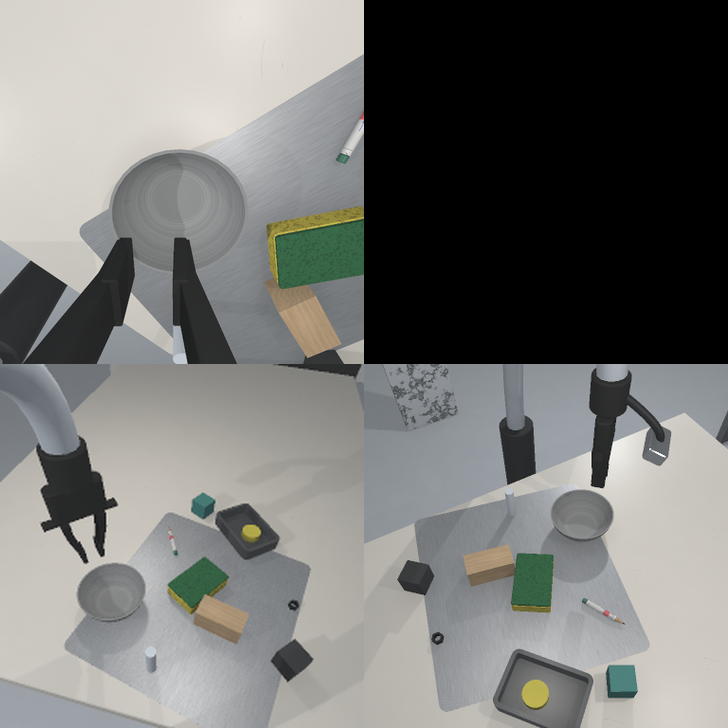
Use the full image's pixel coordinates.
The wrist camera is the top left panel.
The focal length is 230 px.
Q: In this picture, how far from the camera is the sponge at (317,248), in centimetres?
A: 25.4 centimetres
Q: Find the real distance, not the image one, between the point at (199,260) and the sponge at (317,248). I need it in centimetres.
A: 13.2 centimetres
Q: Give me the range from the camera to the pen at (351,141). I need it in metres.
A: 0.239 metres
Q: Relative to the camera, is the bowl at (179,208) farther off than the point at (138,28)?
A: yep
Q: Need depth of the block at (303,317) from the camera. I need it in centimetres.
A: 26.9 centimetres
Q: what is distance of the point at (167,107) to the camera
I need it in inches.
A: 9.1 inches
